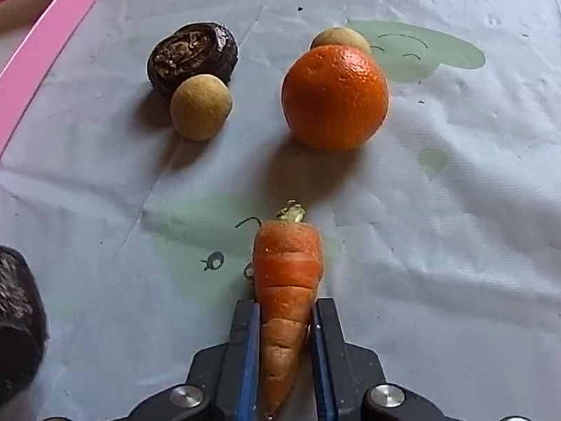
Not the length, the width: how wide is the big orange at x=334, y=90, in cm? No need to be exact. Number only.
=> 4
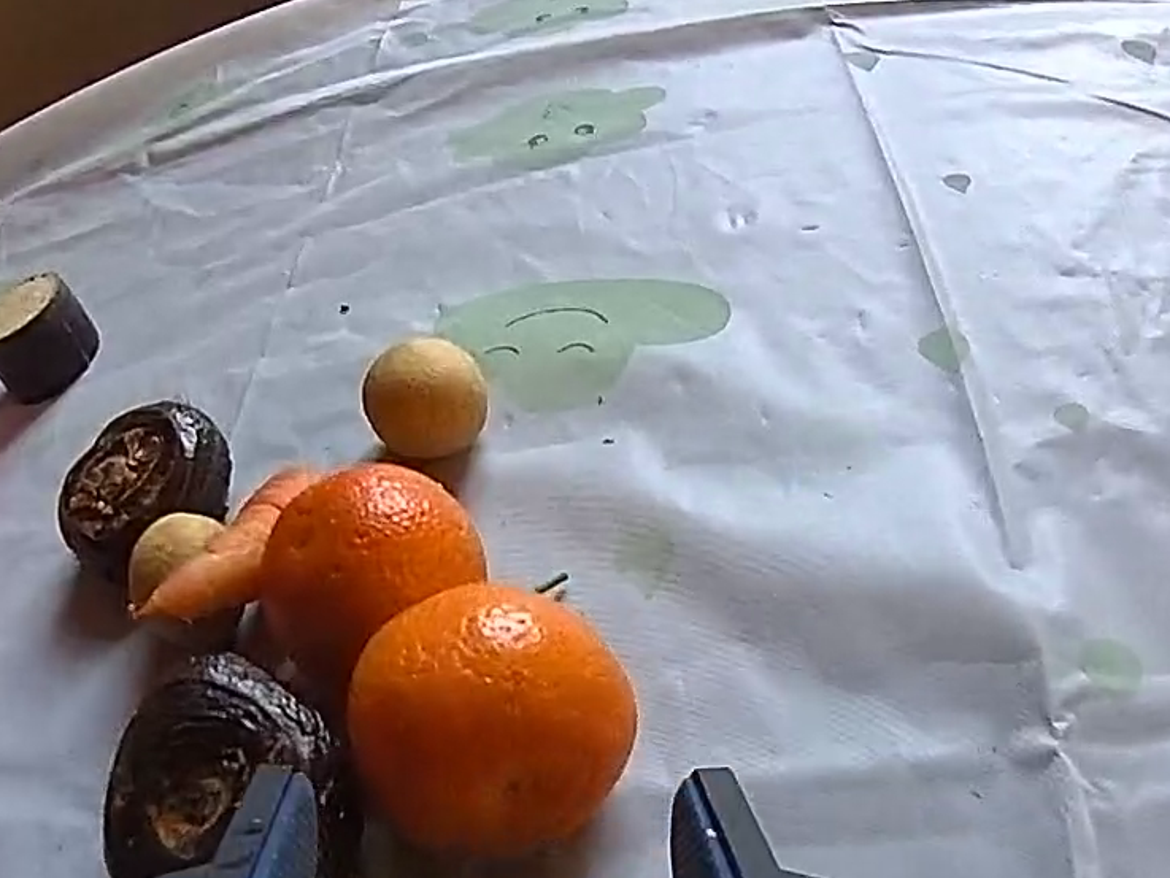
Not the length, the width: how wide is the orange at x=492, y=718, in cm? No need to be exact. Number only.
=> 4
